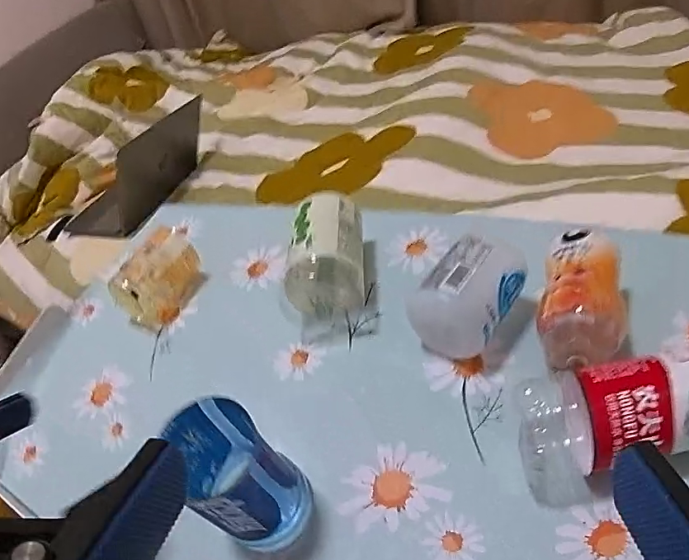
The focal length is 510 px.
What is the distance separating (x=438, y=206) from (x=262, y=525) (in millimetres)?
569

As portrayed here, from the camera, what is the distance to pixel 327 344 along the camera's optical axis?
393 millimetres

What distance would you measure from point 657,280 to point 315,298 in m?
0.270

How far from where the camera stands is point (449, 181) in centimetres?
77.4

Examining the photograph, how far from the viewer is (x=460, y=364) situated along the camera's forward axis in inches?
13.62

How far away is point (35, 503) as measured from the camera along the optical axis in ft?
1.152

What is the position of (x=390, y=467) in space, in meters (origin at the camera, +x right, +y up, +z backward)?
(0.028, -0.118, -0.305)

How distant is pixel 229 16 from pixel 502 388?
1.819 meters

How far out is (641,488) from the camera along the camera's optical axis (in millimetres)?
89

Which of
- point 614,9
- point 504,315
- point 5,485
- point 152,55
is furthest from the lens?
point 152,55

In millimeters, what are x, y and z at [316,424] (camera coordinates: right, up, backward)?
(-20, -100, -343)

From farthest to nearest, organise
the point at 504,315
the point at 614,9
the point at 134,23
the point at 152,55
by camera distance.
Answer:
1. the point at 134,23
2. the point at 152,55
3. the point at 614,9
4. the point at 504,315

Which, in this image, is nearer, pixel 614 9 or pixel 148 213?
pixel 148 213

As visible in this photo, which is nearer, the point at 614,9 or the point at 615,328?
the point at 615,328

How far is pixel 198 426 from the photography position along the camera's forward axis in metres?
0.284

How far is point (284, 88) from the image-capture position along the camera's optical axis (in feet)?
4.121

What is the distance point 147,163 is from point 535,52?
921mm

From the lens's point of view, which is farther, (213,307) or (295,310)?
(213,307)

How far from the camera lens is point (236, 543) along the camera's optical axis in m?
0.291

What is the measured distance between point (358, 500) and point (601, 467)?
14.8cm

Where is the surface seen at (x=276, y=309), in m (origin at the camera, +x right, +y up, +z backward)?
(-0.059, -0.025, -0.437)

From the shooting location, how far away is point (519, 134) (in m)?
0.855

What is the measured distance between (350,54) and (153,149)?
0.660 m
